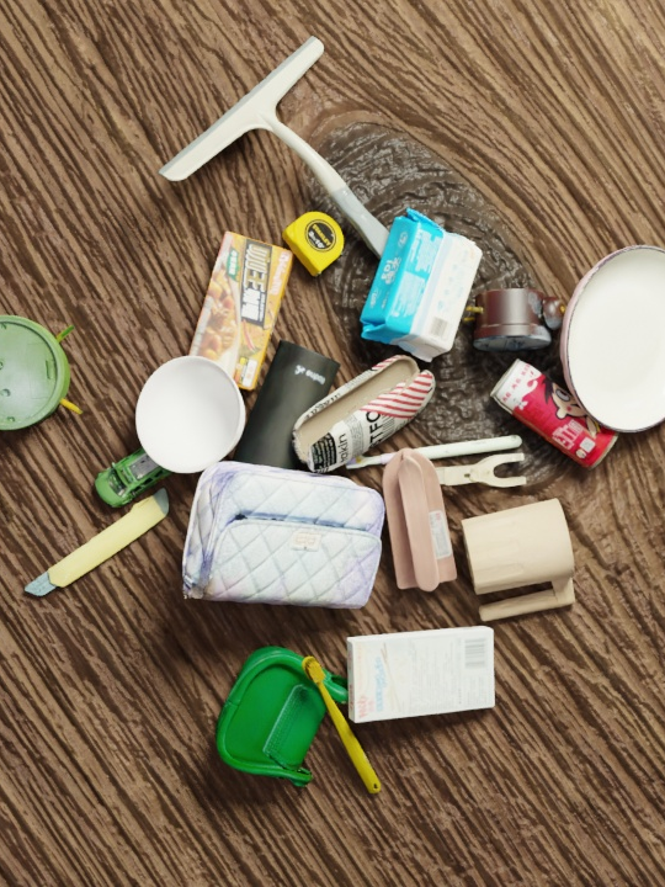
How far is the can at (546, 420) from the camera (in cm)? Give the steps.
Opposite edges: (503, 374), (605, 455)
Real span across the line of sight ≈ 13.8 cm
Span in the image = √((605 − 503)² + (455 − 374)²) = 130 px
Focal length ≈ 1130 px
Depth = focal length × real span / span in the image = 1130 × 13.8 / 130 = 120.0 cm
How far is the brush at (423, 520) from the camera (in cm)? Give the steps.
Opposite edges: (407, 448), (428, 592)
Real span across the line of sight ≈ 15.0 cm
Span in the image = √((428 − 407)² + (592 − 448)²) = 146 px
Depth = focal length × real span / span in the image = 1130 × 15.0 / 146 = 116.1 cm
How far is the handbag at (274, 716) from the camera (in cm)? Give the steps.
Opposite edges: (300, 655), (247, 773)
Real span across the line of sight ≈ 13.4 cm
Span in the image = √((300 − 247)² + (773 − 655)²) = 129 px
Depth = focal length × real span / span in the image = 1130 × 13.4 / 129 = 117.4 cm
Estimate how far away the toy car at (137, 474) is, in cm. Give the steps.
Opposite edges: (100, 498), (153, 460)
Real span across the line of sight ≈ 6.8 cm
Span in the image = √((153 − 100)² + (498 − 460)²) = 65 px
Depth = focal length × real span / span in the image = 1130 × 6.8 / 65 = 118.2 cm
